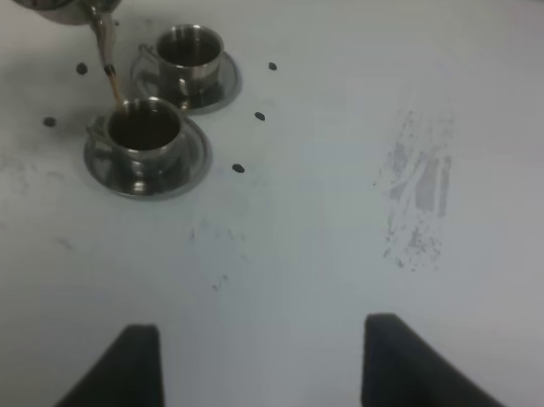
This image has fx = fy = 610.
What's the horizontal offset of the cups at (x=149, y=160) from the tool tip in this view? Roughly is fine. Reply in plain English.
Probably 6 cm left.
How far ahead of the fingertips is the cups at (x=149, y=160), measured along the gripper's pointing direction? Roughly is fine. Reply in plain English.
That'd be 31 cm.
